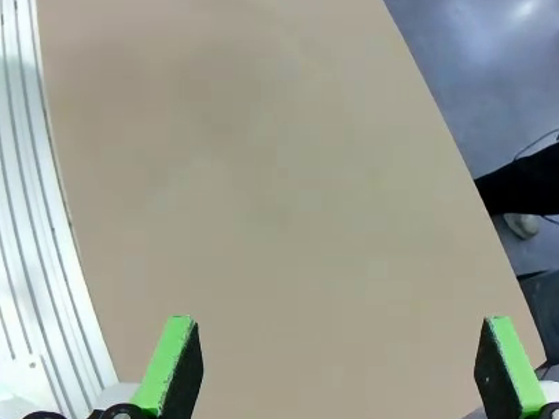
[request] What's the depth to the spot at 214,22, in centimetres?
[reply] 74.5 cm
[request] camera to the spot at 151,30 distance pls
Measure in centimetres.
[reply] 71.3 cm
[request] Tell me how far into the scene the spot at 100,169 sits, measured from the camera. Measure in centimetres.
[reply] 63.0 cm
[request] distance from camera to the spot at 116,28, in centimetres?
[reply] 70.1 cm
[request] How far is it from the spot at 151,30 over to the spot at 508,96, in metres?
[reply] 1.875 m
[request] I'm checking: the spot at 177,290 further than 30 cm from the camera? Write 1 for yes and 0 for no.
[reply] 1
